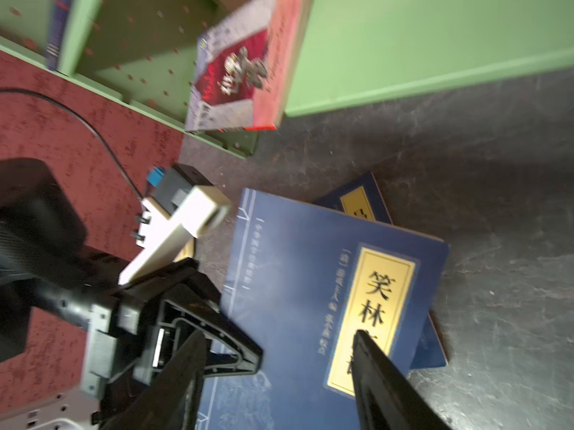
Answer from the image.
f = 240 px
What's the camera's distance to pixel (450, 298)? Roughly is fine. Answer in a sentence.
The picture puts pixel (450, 298) at a depth of 22 centimetres.
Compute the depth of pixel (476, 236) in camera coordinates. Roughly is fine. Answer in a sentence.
The distance from the camera to pixel (476, 236) is 22 centimetres.
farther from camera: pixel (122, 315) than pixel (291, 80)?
no
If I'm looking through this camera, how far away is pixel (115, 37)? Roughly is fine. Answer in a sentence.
Relative to the camera, pixel (115, 37) sits at a depth of 28 centimetres.
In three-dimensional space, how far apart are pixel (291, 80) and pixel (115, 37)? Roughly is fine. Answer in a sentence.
Pixel (291, 80) and pixel (115, 37) sit about 24 centimetres from each other.
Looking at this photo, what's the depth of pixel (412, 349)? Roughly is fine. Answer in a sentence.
From where the picture was taken, pixel (412, 349) is about 15 centimetres away.
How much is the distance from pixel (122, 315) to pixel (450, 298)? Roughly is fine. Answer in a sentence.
A string stretched from pixel (122, 315) to pixel (450, 298) would measure 26 centimetres.
